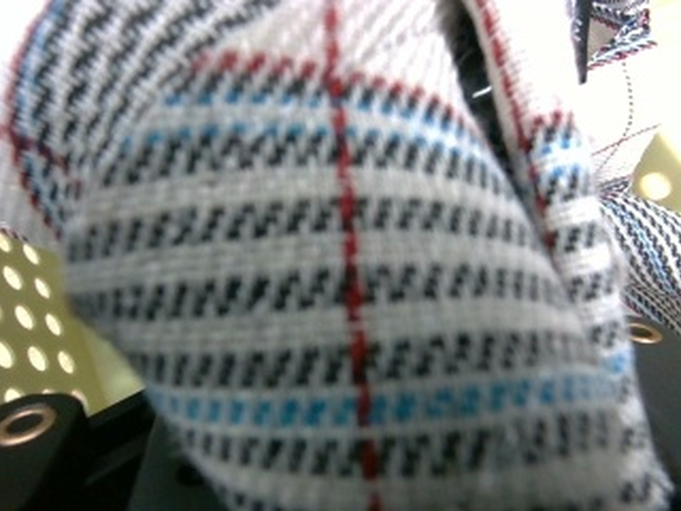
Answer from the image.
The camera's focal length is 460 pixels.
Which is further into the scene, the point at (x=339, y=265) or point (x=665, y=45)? point (x=665, y=45)
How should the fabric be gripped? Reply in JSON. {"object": "patterned woven fabric", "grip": "pinch a fold gently", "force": "light", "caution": "avoid snagging the weave"}
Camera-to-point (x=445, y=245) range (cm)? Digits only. 5
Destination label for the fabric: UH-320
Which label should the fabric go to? UH-320
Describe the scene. A white woven fabric with black, blue and red lines fills most of the view, close to the camera and slightly blurred. Dark parts with copper-coloured rings show at the lower left and right edges. Behind them is a yellowish surface with rows of pale round spots.
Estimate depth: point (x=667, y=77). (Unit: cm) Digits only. 24
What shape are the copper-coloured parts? Round rings
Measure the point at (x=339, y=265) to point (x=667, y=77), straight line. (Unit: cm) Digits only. 28
